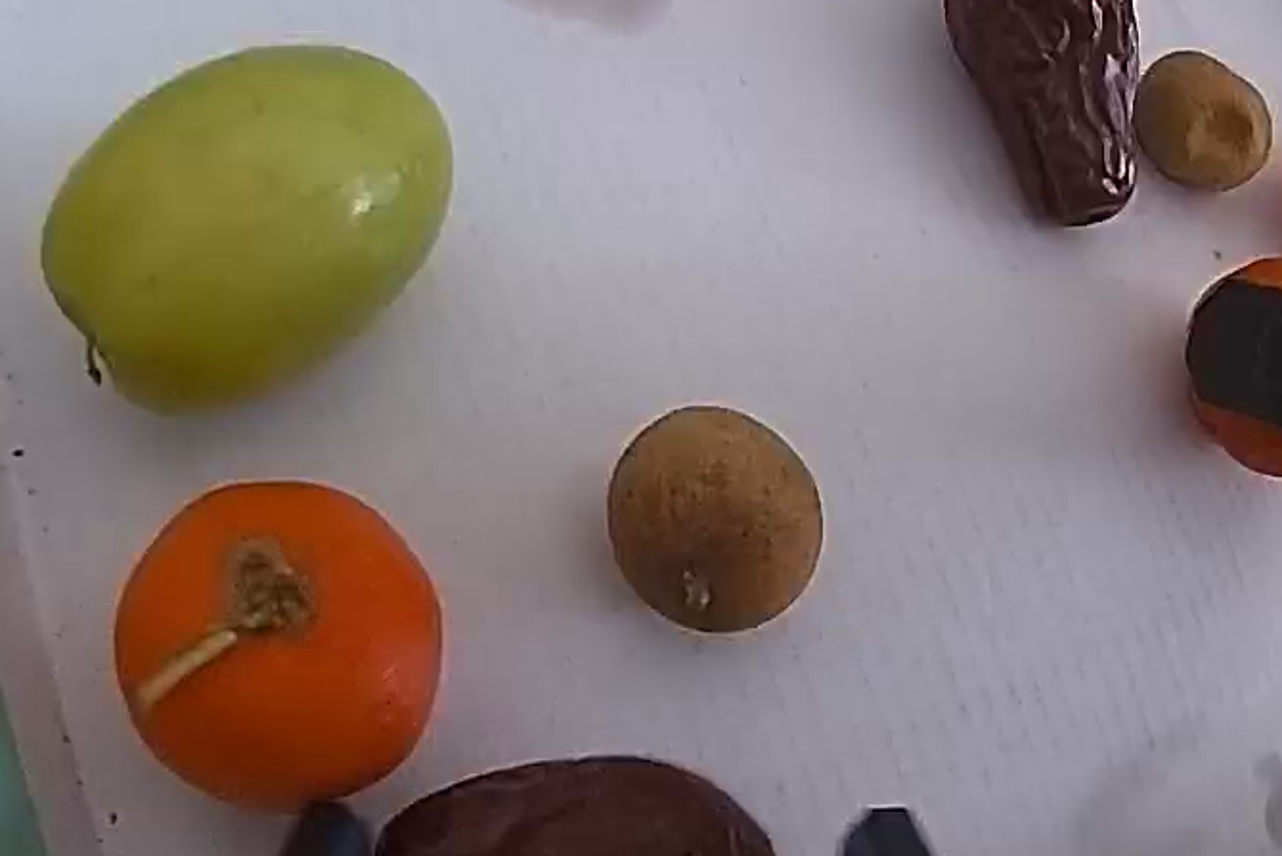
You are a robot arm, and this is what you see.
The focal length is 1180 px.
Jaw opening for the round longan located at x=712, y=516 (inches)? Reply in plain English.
To fit around the round longan located at x=712, y=516, the fingers should spread 1.0 inches.
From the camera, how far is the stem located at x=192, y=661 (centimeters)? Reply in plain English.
The stem located at x=192, y=661 has a depth from the camera of 10.5 centimeters.
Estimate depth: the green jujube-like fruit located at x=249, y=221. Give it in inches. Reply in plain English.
Seen from the camera, the green jujube-like fruit located at x=249, y=221 lies at a depth of 4.4 inches.
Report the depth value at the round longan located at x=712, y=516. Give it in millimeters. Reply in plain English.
The round longan located at x=712, y=516 appears at a camera distance of 128 millimeters.
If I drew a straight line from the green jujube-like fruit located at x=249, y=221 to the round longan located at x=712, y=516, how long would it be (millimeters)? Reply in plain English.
Going straight from the green jujube-like fruit located at x=249, y=221 to the round longan located at x=712, y=516 covers 58 millimeters.
